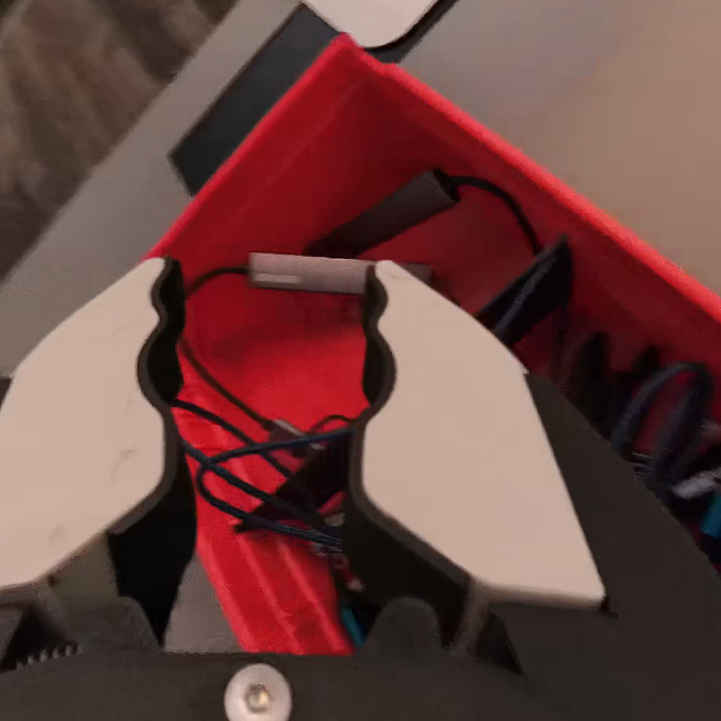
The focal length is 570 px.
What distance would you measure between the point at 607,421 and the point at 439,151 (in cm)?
15.3

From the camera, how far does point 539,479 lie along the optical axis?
0.265 feet

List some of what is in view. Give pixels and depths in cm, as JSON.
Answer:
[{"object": "darker grey hub", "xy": [398, 207], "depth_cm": 28.6}, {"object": "small silver hub", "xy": [307, 272], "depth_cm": 32.7}, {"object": "red bin", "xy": [626, 250], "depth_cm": 20.7}]

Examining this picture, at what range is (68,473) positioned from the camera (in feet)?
0.238

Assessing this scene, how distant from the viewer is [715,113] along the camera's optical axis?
0.962ft

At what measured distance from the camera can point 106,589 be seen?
66 millimetres

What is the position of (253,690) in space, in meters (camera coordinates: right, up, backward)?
(-0.010, -0.030, -0.054)

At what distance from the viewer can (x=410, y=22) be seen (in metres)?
0.369

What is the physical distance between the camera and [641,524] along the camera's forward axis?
0.253ft

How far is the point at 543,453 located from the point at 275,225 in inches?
10.75

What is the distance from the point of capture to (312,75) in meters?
0.273

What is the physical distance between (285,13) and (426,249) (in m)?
0.246

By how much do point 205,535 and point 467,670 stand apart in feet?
0.724

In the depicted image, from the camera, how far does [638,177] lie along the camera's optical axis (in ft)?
0.996

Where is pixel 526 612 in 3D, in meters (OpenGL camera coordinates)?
(0.017, -0.026, -0.067)
